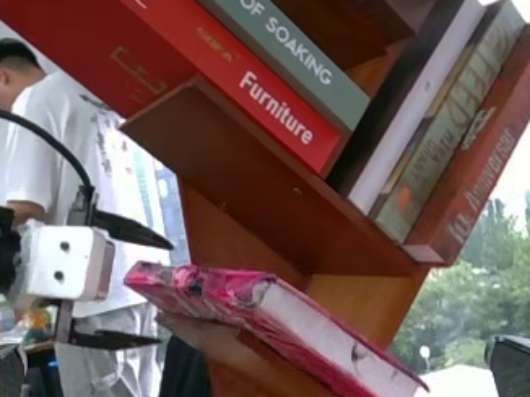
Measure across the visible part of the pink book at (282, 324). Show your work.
Actual span ≈ 19.3 cm
Edge pixels: (165, 267), (416, 390)
Span in pixels = √((416 − 165)² + (390 − 267)²) = 280 px
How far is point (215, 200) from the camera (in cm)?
58.0
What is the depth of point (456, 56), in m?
0.486
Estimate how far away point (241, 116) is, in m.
0.424
